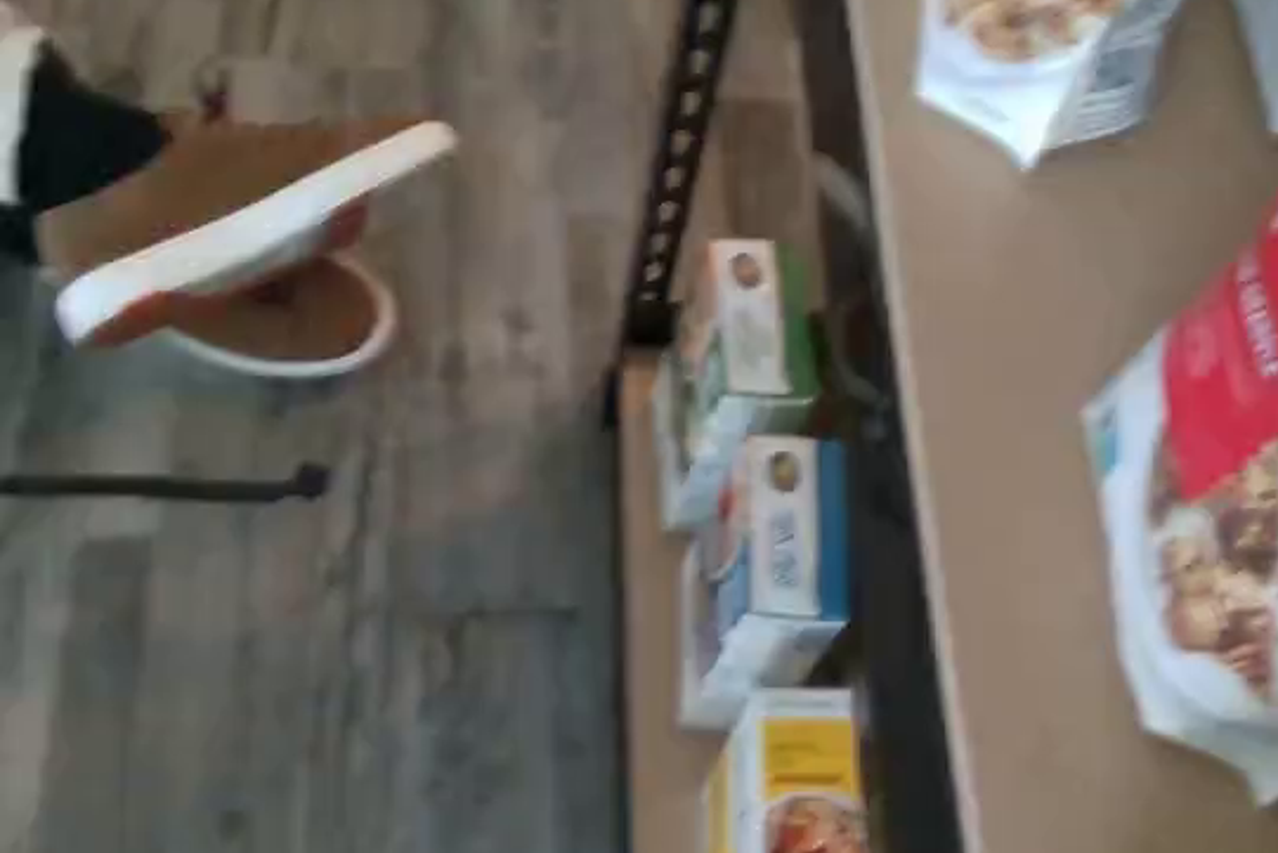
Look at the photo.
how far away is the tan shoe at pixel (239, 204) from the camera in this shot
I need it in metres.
about 1.055 m

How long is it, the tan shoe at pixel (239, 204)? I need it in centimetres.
about 27.6 cm

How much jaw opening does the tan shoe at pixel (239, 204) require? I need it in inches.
about 4.6 in

